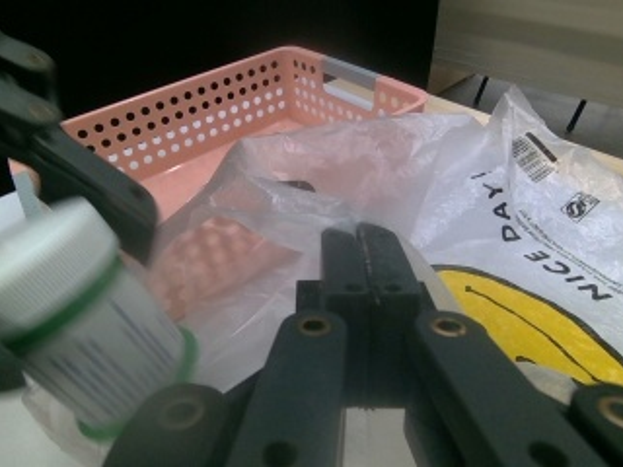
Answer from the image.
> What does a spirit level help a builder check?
It helps check whether a surface is perfectly horizontal or vertical.
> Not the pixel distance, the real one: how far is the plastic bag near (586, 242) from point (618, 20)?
1240 mm.
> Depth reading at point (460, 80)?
2070 mm.
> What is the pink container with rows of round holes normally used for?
It is a basket used for storing or carrying things.
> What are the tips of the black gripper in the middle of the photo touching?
They are touching a thin plastic bag.
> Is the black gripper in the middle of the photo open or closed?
Closed
